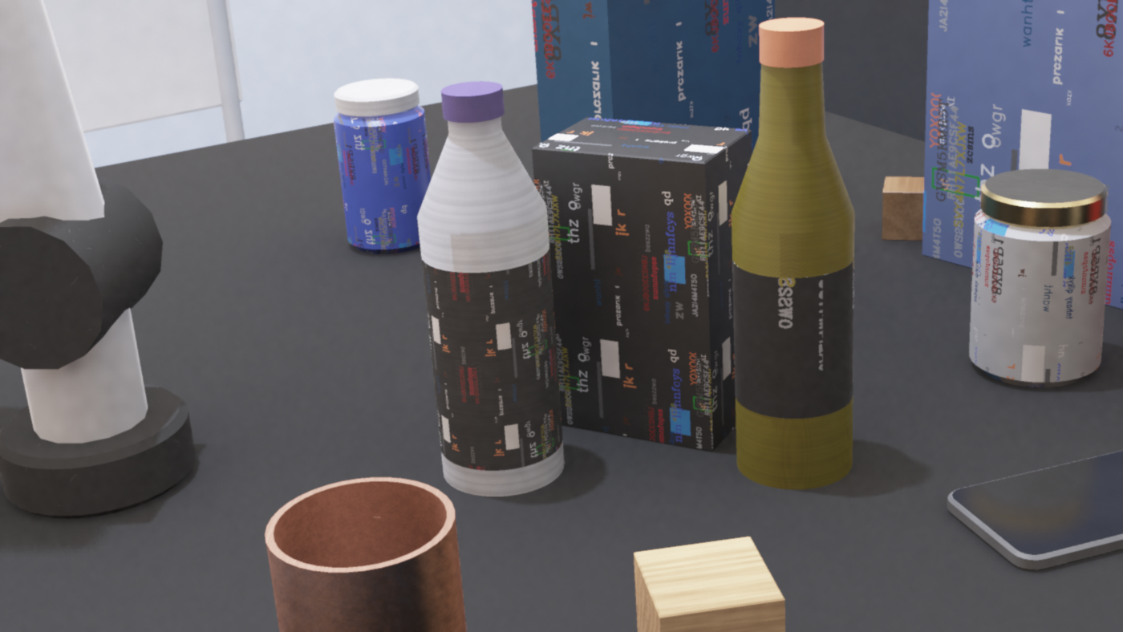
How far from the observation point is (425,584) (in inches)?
21.92

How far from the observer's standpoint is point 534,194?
0.767 m

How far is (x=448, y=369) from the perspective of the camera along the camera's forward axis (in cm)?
78.3

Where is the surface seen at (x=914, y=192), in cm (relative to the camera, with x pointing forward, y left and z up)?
(110.6, -25.1, 8.8)

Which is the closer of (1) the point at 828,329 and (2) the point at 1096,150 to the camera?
(1) the point at 828,329

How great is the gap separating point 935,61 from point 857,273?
0.495 feet

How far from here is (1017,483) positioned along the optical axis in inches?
30.07

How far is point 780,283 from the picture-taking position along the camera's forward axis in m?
0.748

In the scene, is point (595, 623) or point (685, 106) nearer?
point (595, 623)

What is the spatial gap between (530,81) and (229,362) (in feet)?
11.754

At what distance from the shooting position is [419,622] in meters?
0.559

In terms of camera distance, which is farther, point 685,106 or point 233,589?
point 685,106

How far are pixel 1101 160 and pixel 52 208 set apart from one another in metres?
0.617

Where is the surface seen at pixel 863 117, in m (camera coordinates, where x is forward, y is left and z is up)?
(1.673, -0.325, 0.214)

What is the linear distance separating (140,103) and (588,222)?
1.565 metres

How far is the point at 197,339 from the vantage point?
1.028 metres

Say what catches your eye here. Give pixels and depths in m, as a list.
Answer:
- bottle [489, 305]: 0.761 m
- jar [1039, 277]: 0.851 m

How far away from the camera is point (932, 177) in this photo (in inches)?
41.86
